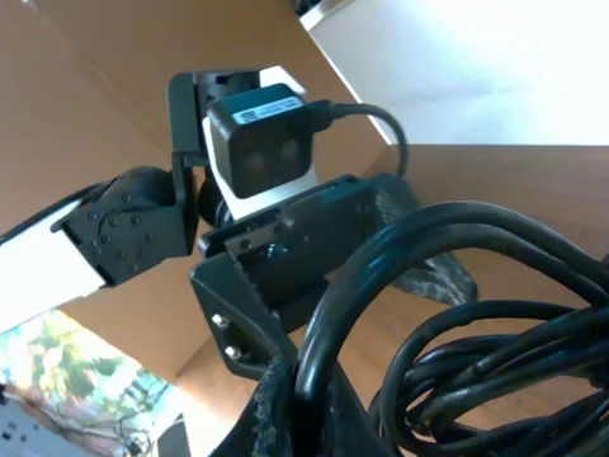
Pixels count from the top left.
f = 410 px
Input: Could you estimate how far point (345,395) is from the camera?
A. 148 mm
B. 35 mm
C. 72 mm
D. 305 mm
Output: C
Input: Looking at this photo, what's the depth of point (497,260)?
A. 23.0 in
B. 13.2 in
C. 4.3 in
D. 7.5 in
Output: A
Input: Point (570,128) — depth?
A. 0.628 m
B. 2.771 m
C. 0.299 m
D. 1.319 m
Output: A
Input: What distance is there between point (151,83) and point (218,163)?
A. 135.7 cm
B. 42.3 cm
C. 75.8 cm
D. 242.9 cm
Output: C
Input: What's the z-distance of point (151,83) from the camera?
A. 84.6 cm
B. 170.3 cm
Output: A
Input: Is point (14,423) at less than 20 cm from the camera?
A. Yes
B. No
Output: B
